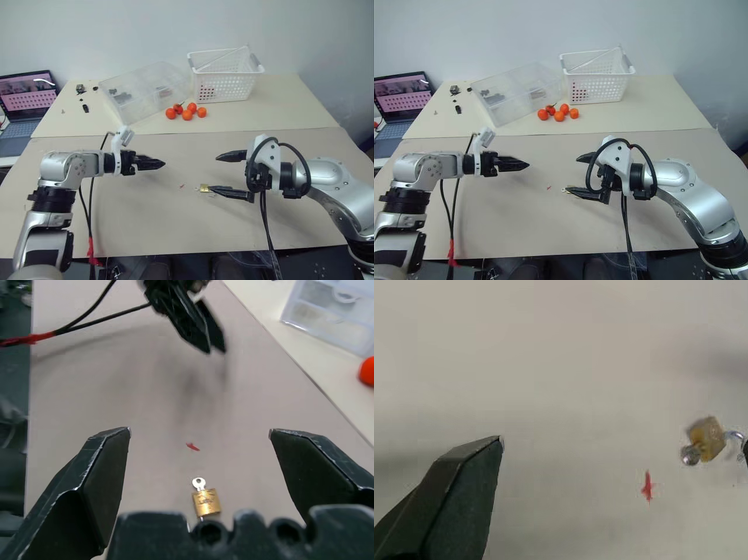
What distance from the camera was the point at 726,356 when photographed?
24.8 centimetres

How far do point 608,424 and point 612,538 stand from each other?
0.172 feet

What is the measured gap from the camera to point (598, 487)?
15.9 centimetres

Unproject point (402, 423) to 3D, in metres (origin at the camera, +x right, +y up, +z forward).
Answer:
(-0.052, -0.001, 0.122)

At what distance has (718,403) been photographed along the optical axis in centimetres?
22.7

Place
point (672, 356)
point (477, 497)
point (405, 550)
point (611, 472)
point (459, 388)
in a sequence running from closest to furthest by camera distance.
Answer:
point (405, 550), point (477, 497), point (459, 388), point (611, 472), point (672, 356)

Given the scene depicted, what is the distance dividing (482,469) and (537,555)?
0.057 metres

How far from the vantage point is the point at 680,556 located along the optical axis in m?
0.172

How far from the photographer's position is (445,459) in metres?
0.079

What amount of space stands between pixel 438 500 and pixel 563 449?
88 mm

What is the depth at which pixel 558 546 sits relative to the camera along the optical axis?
0.136m

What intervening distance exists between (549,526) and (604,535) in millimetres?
30

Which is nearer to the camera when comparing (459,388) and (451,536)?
(451,536)

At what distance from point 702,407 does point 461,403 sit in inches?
5.85

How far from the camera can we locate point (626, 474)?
0.558 feet

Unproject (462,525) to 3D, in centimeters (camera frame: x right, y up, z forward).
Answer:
(-2.0, -2.2, 7.5)

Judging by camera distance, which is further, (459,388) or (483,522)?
(459,388)

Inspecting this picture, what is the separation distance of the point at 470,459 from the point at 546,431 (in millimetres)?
74

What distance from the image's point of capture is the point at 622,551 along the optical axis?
0.156 metres

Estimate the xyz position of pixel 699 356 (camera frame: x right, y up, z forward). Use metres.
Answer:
(0.090, 0.042, 0.227)

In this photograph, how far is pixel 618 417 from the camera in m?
0.177

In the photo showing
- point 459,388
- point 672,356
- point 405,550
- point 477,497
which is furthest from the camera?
point 672,356

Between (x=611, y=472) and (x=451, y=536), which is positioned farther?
(x=611, y=472)
